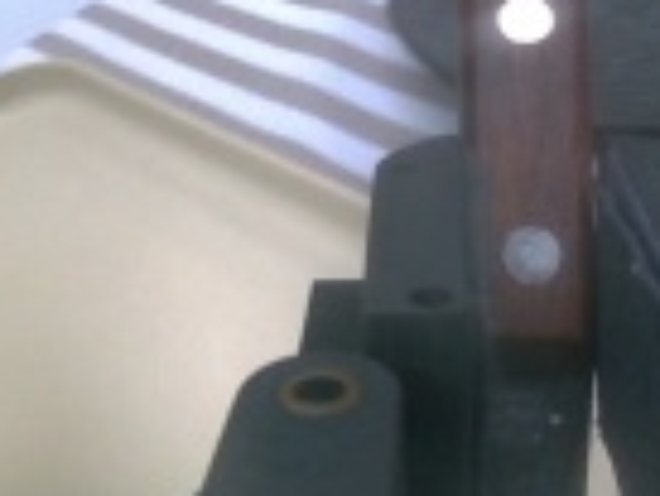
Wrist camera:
What's the depth to the spot at (541, 185)?
A: 15cm
B: 9cm
B
Is the spot at (185, 122) more than 40cm from where the picture was taken?
A: No
B: Yes
A
Find which of the spot at (291, 161) and the spot at (98, 382) lies farther from the camera.
A: the spot at (291, 161)
B: the spot at (98, 382)
A
which one is more distant the spot at (74, 137) or the spot at (619, 214)
A: the spot at (74, 137)
B: the spot at (619, 214)
A
Measure the spot at (98, 382) to the spot at (132, 349), straight line. (Unit: centimetres) A rough figure will do.
1cm.
More than 15cm between the camera and the spot at (132, 349)?
A: No
B: Yes
B
